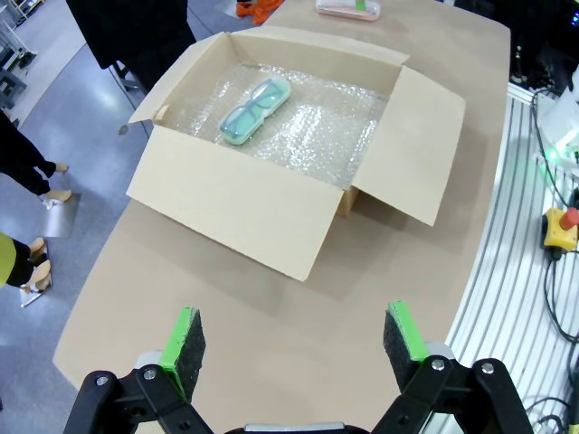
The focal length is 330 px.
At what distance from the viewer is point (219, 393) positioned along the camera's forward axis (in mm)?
435

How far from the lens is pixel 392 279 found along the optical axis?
46.1 cm

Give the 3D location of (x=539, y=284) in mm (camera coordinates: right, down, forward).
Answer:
(522, 130, 535)

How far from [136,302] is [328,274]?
324 millimetres

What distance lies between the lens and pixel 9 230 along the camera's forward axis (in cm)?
168.8

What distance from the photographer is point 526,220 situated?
591mm

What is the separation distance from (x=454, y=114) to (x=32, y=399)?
2.222 metres

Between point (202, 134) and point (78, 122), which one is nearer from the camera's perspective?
point (202, 134)

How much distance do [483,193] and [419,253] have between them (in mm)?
164

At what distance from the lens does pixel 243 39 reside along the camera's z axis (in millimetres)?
584

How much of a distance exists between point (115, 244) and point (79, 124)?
77.59 inches

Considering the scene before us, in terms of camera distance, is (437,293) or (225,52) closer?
(437,293)

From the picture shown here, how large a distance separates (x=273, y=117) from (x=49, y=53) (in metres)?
3.358

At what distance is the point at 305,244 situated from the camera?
0.416 m

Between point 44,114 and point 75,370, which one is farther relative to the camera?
point 44,114

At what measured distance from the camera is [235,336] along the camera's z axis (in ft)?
1.521

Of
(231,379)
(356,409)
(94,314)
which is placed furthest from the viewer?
(94,314)

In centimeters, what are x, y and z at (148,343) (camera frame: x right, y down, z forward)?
(-22.8, 19.7, 47.5)

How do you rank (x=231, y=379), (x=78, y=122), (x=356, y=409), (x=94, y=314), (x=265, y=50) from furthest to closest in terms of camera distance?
(x=78, y=122)
(x=265, y=50)
(x=94, y=314)
(x=231, y=379)
(x=356, y=409)

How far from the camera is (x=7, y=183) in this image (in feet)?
6.125

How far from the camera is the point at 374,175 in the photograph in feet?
1.347

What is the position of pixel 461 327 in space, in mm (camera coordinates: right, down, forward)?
(327, 201, 541)

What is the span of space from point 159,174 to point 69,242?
151.0 centimetres
